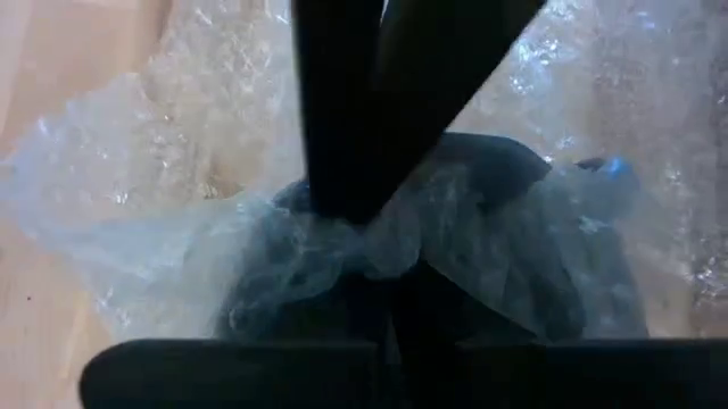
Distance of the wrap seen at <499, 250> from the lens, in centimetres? 11.5 centimetres
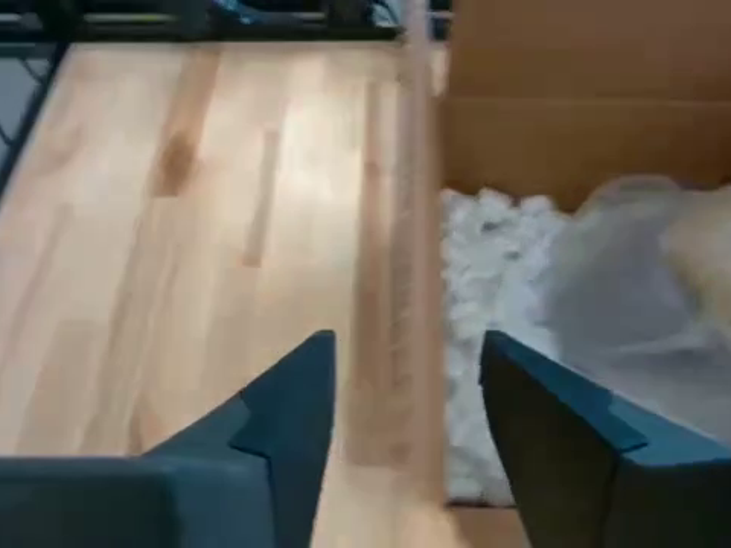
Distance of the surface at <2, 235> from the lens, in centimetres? 47.1 centimetres
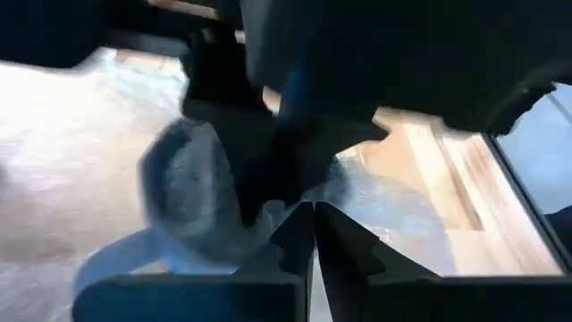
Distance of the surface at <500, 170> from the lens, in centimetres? 32.9 centimetres
